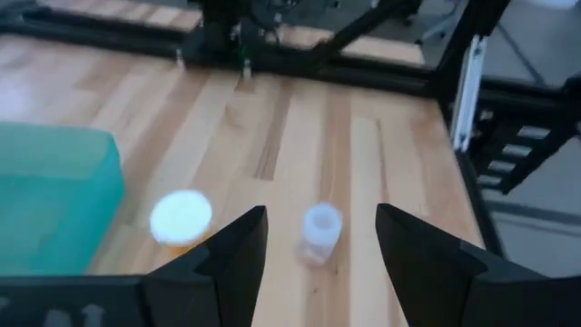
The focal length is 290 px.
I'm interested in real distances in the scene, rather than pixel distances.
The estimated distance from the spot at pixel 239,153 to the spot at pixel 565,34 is 158.8 inches.
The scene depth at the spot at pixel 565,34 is 115.7 inches.
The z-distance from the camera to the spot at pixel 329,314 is 9.7 inches.
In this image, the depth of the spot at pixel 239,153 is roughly 14.1 inches.
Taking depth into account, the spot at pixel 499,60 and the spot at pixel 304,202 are 112.2 inches apart.
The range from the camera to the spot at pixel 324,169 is 13.9 inches.
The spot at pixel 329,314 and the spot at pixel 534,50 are 134.0 inches apart.
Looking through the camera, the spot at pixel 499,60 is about 95.0 inches away.
